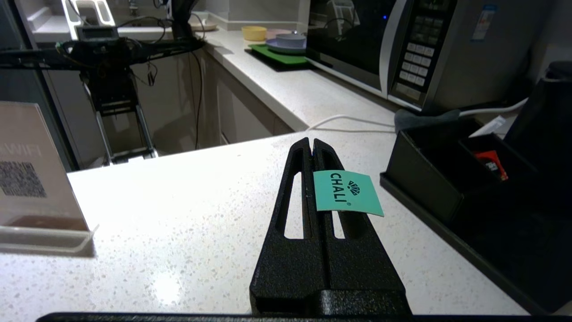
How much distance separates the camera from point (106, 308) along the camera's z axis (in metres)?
0.259

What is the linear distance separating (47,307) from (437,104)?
68.4 centimetres

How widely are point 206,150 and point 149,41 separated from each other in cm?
102.0

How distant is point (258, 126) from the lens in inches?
35.69

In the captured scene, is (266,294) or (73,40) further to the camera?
(73,40)

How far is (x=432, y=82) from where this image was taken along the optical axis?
22.49 inches

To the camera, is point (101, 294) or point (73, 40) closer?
point (101, 294)

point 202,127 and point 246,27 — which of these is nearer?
point 246,27

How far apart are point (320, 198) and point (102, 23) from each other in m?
1.208

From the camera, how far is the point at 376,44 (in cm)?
66.1

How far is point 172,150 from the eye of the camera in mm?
1621

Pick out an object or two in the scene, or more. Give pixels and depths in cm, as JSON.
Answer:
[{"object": "teal tea-bag tag", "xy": [346, 193], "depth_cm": 9.1}]

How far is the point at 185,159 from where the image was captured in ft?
1.509

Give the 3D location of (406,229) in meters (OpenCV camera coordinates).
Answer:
(0.154, 0.083, 0.369)

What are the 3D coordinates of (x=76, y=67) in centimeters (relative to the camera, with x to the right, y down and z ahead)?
(-73.9, -34.1, 101.2)

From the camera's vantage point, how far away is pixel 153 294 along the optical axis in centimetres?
27.3

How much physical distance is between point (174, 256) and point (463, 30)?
606 millimetres

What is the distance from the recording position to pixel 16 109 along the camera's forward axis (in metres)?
0.239
